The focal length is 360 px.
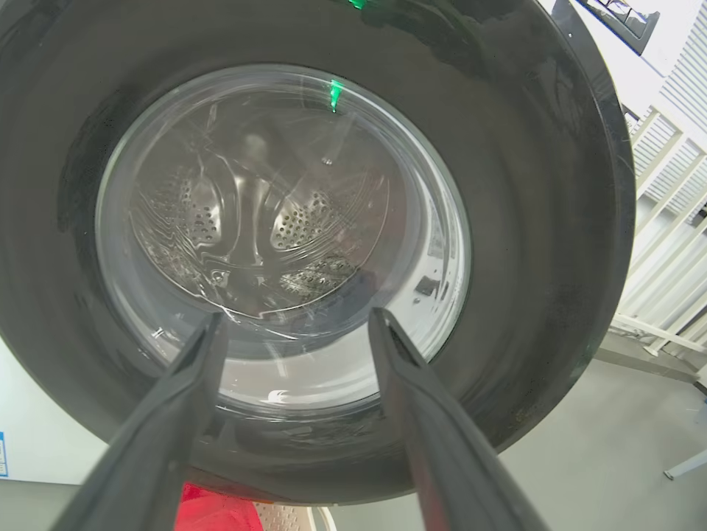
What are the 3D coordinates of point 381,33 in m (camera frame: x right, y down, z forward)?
(0.017, -0.145, 0.223)

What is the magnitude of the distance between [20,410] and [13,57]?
357 millimetres

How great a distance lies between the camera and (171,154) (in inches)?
10.58

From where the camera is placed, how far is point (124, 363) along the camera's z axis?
304mm

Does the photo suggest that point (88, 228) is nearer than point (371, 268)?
Yes

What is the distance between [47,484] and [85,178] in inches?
17.88

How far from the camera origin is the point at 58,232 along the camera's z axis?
238mm

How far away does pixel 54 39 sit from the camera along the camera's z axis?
0.569ft

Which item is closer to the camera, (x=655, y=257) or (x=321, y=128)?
(x=321, y=128)

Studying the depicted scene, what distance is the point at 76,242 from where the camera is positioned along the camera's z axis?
0.251 metres

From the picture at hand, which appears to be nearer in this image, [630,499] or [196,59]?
[196,59]

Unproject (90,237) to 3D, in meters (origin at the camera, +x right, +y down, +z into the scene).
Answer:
(-0.208, -0.022, 0.260)

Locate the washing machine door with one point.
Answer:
(288, 244)

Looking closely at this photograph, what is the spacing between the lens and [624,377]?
1.604m

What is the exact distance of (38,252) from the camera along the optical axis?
23.5cm

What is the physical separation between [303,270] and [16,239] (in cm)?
24.3

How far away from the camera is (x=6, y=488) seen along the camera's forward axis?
39.5cm

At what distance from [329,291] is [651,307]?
1.710 meters
